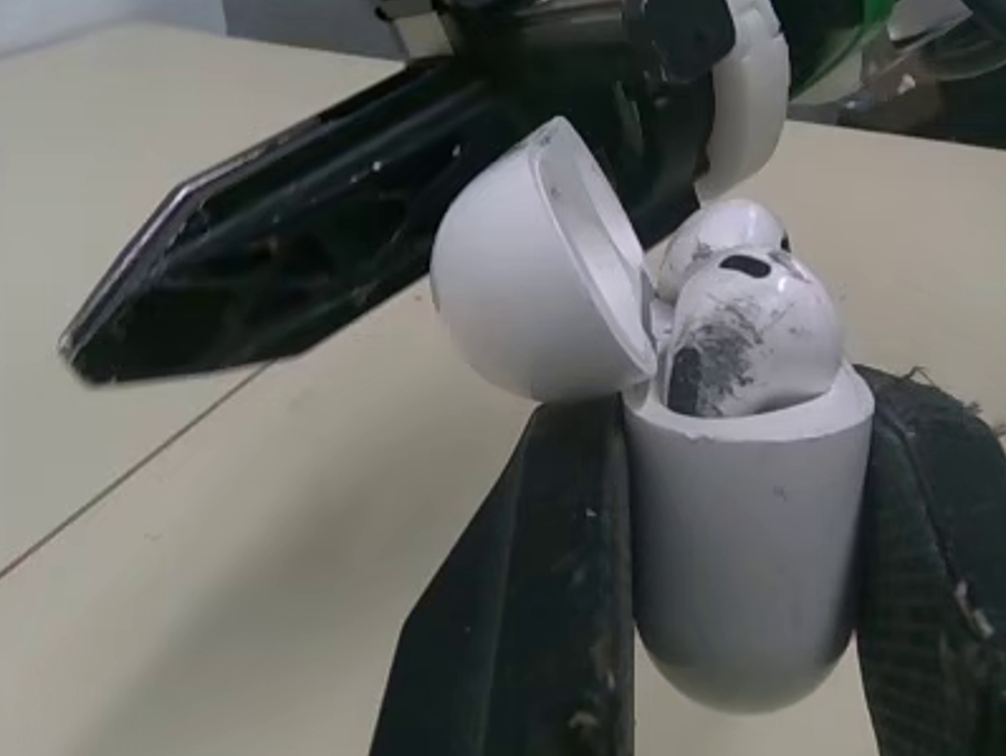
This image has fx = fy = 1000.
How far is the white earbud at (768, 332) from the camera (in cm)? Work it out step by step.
Physical size ≈ 1.4 cm
Opposite edges: (671, 332), (842, 332)
Size in pixels = 842 - 671 = 171 px
Depth = focal length * physical size / size in pixels = 1000 * 1.4 / 171 = 8.2 cm
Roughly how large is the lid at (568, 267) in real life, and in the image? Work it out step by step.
Physical size ≈ 1.9 cm
Opposite edges: (451, 335), (633, 231)
Size in pixels = sqrt((633 - 451)^2 + (335 - 231)^2) = 210 px
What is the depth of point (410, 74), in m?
0.15
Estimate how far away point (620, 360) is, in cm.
7.8
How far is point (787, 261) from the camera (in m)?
0.08
